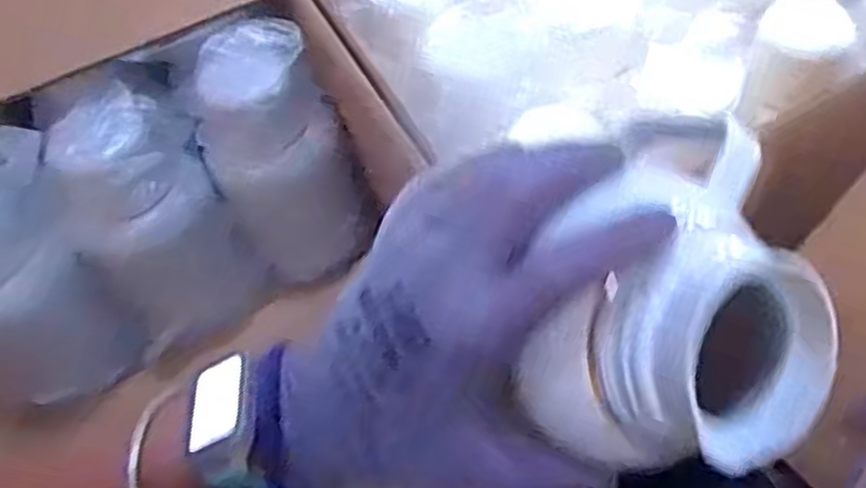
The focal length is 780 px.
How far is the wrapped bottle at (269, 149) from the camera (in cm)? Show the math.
Endpoints: (223, 28), (333, 275)
Physical size ~ 26.8 cm
Size in pixels = sqrt((333 - 223)**2 + (275 - 28)**2) = 270 px
Distance from the camera = focal length * physical size / size in pixels = 780 * 26.8 / 270 = 77.4 cm
